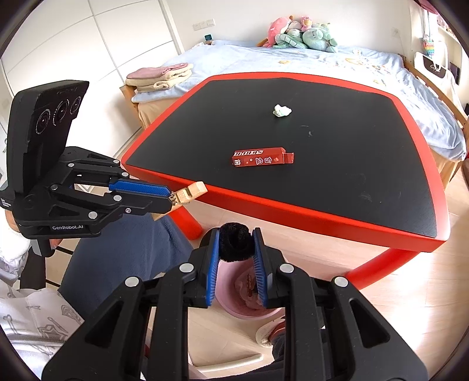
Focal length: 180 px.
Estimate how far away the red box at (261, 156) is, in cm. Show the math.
Actual size ≈ 9.7 cm
Edges: (231, 159), (293, 154)
Size in pixels = √((293 - 231)² + (159 - 154)²) = 62 px
Distance from the camera = focal length · actual size / size in pixels = 180 · 9.7 / 62 = 28.2 cm
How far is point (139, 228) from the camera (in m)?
0.260
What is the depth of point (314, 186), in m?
0.234
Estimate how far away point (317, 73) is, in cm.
63.4
